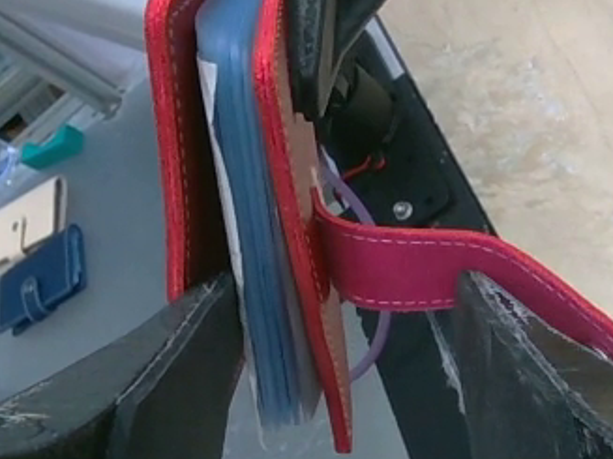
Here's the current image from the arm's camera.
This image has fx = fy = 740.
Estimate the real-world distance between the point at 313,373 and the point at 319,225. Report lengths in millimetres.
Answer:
30 mm
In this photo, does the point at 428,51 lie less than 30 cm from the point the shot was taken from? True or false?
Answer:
false
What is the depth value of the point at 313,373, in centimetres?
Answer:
14.8 cm
